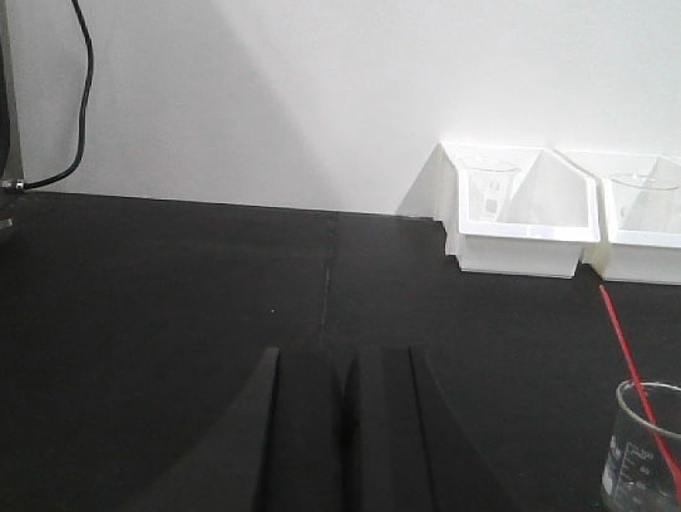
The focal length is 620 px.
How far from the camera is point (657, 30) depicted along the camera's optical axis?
0.818m

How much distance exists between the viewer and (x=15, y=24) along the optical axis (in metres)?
0.834

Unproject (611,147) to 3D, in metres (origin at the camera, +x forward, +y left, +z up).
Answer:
(0.877, -0.385, 0.155)

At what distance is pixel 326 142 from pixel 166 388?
502 mm

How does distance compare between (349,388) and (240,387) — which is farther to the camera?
(240,387)

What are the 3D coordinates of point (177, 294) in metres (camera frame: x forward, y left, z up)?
(0.625, 0.163, -0.038)

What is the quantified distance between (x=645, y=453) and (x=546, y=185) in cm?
53.3

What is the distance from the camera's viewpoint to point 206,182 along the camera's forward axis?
91.1 centimetres

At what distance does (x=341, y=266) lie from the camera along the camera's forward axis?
715mm

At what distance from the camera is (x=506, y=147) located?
87.6 cm

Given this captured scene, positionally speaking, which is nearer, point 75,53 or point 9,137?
point 9,137

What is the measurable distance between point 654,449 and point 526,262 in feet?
1.272

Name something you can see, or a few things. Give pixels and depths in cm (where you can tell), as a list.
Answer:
- black bench (146, 336): 54.3 cm
- glass beaker (665, 462)

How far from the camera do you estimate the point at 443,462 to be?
0.279 feet

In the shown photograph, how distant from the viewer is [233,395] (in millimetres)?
469

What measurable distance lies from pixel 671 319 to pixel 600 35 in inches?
16.02

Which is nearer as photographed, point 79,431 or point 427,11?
point 79,431

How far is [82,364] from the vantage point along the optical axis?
49.9cm
